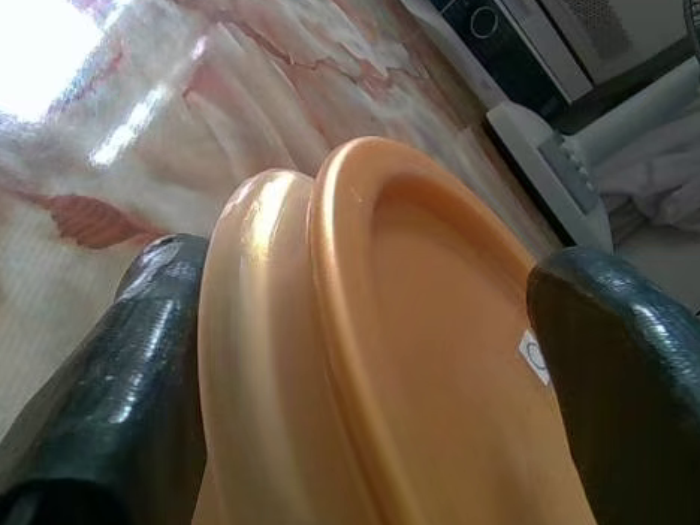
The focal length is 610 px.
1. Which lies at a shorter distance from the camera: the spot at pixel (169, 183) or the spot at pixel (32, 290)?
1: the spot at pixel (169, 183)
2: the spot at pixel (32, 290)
2
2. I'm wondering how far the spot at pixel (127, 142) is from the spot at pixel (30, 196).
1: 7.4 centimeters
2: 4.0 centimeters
2
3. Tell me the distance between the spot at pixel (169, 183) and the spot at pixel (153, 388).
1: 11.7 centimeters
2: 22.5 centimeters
1
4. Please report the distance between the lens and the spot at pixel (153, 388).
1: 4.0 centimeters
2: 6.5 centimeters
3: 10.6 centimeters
2
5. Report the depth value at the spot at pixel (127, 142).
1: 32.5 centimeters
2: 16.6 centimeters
2
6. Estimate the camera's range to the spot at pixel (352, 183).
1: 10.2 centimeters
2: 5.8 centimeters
1
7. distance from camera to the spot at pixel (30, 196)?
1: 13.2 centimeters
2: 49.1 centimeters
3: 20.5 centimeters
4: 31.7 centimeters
1
